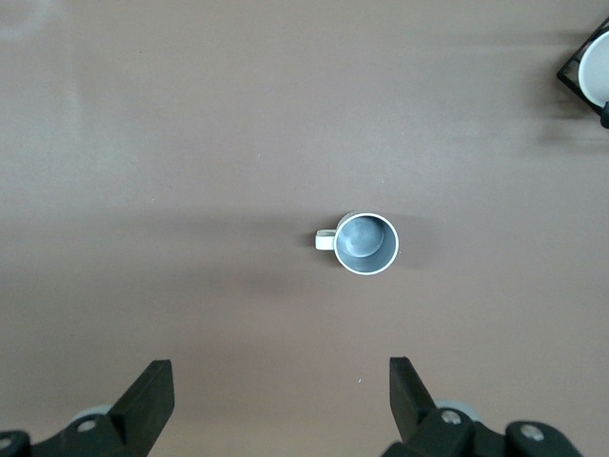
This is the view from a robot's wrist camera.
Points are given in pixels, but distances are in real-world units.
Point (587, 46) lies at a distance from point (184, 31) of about 573 millimeters.
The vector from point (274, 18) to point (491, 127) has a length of 359 millimeters.
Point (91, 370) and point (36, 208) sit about 293 millimeters from each other.
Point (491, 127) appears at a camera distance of 540 millimeters.
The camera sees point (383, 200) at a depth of 565 millimeters.
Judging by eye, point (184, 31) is 555 millimeters from the camera.
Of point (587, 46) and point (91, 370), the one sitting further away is point (91, 370).
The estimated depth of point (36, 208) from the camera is 606 millimeters.
